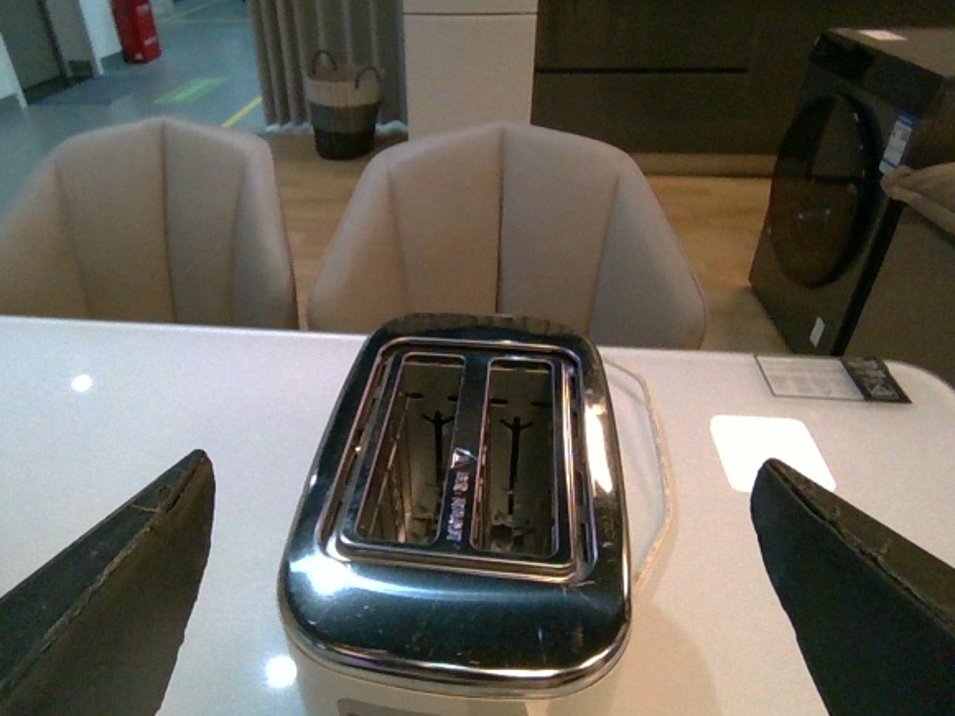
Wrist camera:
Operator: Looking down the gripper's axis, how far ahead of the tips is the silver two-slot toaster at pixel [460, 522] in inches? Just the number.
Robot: 5.4
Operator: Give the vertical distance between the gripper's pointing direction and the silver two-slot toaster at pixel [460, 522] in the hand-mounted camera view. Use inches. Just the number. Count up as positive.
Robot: -6.0
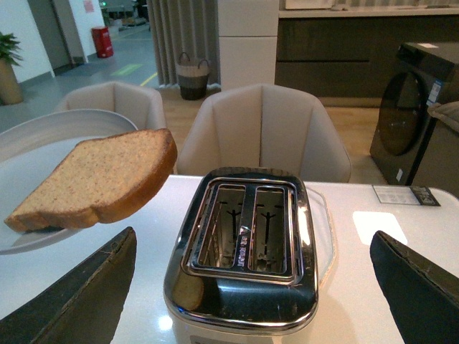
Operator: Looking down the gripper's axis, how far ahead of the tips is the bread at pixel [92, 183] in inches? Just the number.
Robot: 5.0
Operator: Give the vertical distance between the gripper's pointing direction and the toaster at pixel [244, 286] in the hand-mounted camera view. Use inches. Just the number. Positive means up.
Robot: -6.1
